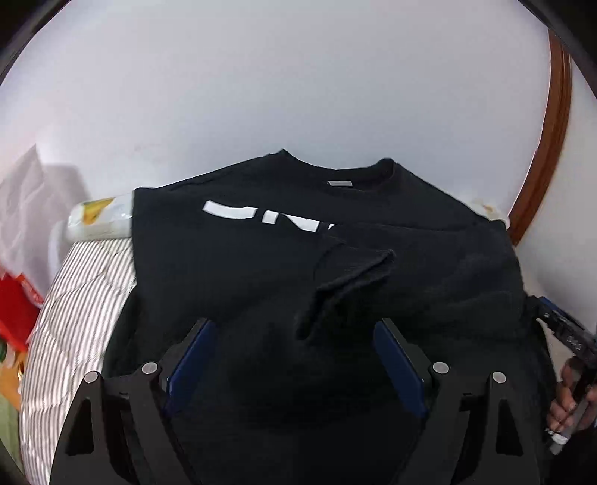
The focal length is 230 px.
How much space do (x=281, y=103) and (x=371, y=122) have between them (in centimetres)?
13.0

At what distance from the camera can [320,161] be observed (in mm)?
306

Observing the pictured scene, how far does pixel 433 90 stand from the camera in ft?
0.787

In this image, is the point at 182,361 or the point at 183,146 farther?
the point at 183,146

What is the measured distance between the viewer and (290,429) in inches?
4.20

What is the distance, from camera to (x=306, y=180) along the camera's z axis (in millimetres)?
273

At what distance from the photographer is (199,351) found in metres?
0.090

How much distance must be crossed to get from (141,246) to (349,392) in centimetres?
21.1

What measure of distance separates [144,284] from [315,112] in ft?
0.934

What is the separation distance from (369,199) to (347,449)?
0.261 m

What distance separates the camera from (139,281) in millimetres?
163

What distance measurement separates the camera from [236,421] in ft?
0.354

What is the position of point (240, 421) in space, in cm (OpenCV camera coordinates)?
(-3.3, 9.9, 10.8)

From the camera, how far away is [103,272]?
0.645 ft

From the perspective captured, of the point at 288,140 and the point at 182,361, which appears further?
the point at 288,140

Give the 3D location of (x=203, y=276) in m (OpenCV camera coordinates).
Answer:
(-0.074, 0.016, 0.172)

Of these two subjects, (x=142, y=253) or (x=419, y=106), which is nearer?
(x=142, y=253)
